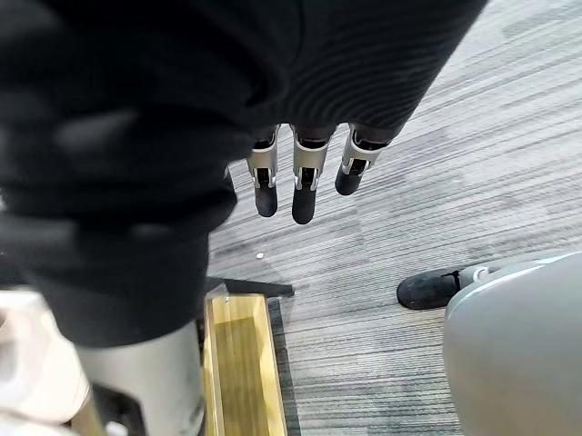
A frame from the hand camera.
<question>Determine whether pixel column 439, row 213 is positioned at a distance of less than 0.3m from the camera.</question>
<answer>no</answer>
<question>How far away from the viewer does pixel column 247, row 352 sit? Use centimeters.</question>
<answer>52.8cm</answer>
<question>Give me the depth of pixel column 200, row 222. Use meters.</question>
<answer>0.054m</answer>
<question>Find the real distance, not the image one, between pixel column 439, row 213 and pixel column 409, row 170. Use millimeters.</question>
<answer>106mm</answer>
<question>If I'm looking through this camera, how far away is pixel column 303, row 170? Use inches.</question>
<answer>5.7in</answer>
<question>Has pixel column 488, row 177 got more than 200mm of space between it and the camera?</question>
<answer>yes</answer>
